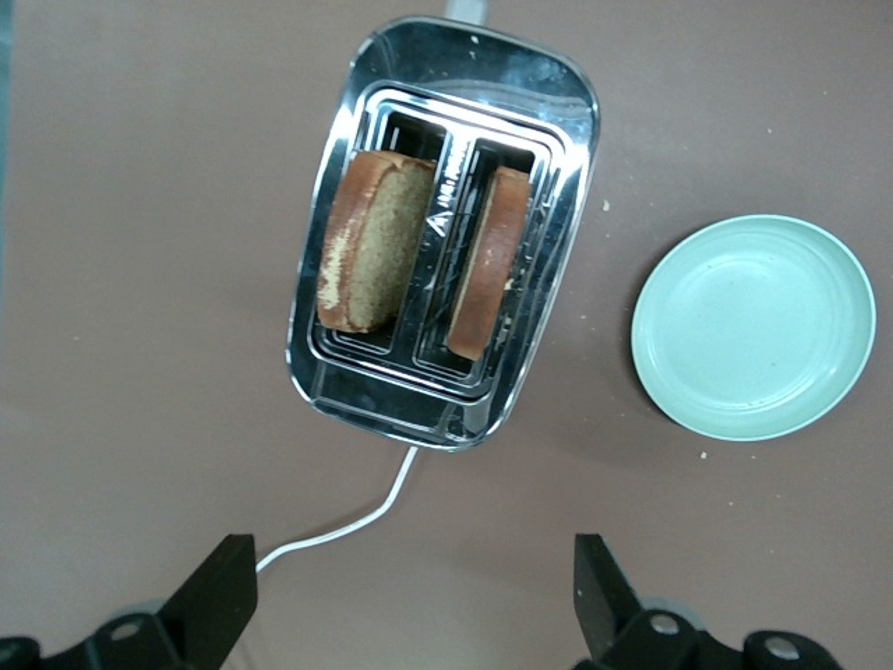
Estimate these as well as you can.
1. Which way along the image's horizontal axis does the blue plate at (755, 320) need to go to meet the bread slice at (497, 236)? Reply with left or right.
left
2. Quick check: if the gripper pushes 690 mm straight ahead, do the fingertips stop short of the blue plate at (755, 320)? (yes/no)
No.
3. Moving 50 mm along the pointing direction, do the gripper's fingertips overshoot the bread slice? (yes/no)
No.
